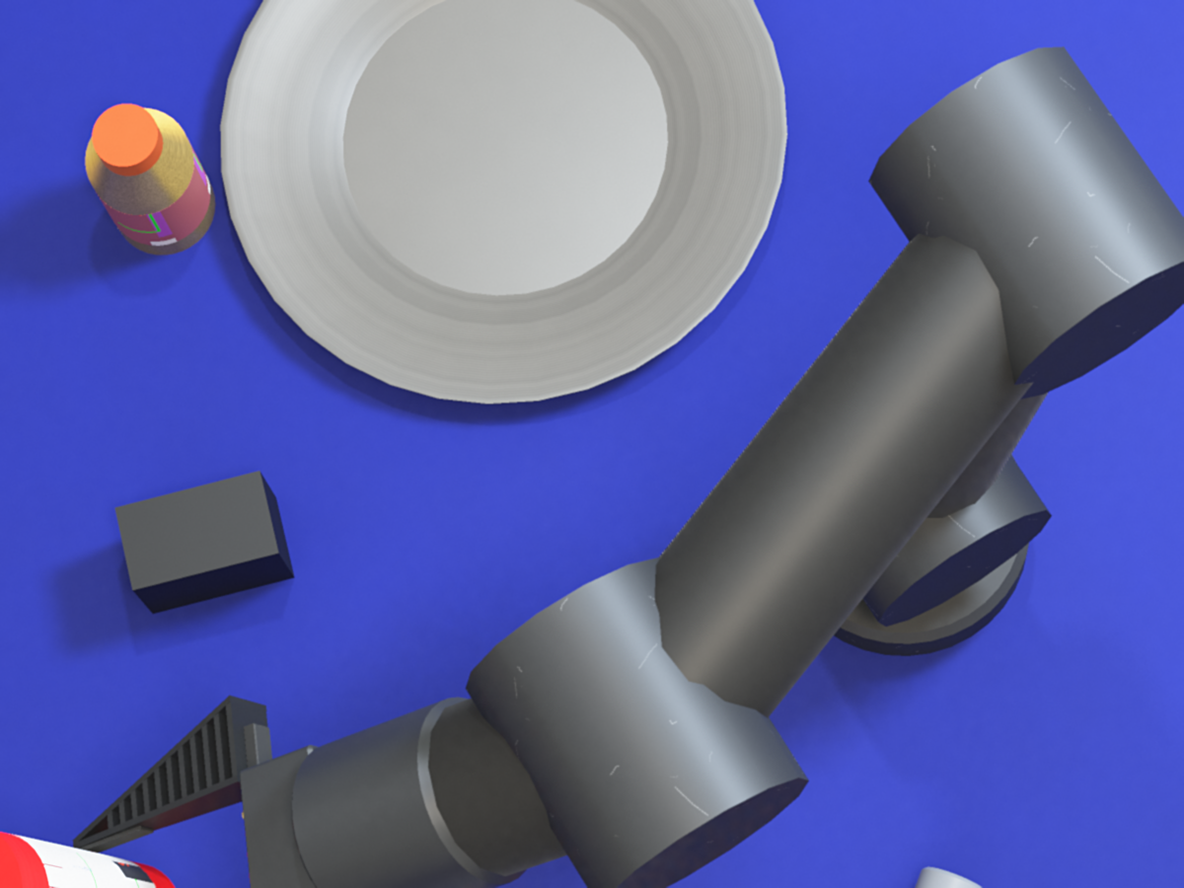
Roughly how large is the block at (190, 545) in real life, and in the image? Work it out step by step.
Physical size ≈ 7.2 cm
Edge pixels: (126, 562), (281, 523)
Size in the image = √((281 − 126)² + (562 − 523)²) = 160 px
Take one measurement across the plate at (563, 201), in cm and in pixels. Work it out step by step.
Physical size ≈ 25.7 cm
Edge pixels: (228, 201), (774, 201)
Size in the image = 774 − 228 = 546 px
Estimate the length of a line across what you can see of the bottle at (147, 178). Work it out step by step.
Physical size ≈ 4.7 cm
Edge pixels: (103, 202), (195, 154)
Size in the image = √((195 − 103)² + (202 − 154)²) = 104 px
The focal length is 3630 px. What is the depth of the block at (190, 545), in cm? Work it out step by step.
Distance = focal length × physical size ÷ size in the image = 3630 × 7.2 ÷ 160 = 163.3 cm
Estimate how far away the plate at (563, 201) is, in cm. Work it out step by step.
Distance = focal length × physical size ÷ size in the image = 3630 × 25.7 ÷ 546 = 170.9 cm
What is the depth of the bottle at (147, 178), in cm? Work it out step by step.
Distance = focal length × physical size ÷ size in the image = 3630 × 4.7 ÷ 104 = 164.0 cm
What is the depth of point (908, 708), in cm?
164.6
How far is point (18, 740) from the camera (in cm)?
167.0
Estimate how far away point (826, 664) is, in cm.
165.4
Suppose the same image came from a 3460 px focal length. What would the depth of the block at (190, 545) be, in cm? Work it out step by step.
Distance = focal length × physical size ÷ size in the image = 3460 × 7.2 ÷ 160 = 155.7 cm
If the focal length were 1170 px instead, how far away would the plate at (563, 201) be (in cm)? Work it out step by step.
Distance = focal length × physical size ÷ size in the image = 1170 × 25.7 ÷ 546 = 55.1 cm
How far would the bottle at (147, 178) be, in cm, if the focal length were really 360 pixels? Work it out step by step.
Distance = focal length × physical size ÷ size in the image = 360 × 4.7 ÷ 104 = 16.3 cm
